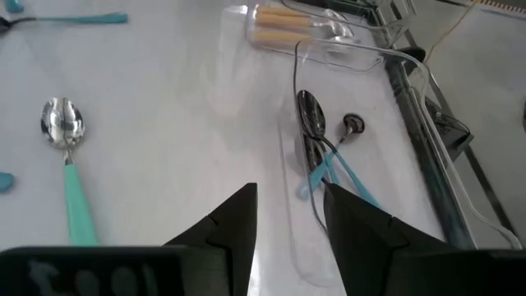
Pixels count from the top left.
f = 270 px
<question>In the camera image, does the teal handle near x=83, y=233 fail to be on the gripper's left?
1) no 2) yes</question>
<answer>1)</answer>
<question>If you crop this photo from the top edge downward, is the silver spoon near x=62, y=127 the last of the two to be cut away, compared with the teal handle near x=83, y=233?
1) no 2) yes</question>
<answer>1)</answer>
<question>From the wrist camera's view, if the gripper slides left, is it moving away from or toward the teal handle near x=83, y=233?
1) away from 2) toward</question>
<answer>2)</answer>
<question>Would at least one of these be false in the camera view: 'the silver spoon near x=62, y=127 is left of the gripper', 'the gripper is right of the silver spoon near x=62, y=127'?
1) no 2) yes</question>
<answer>1)</answer>
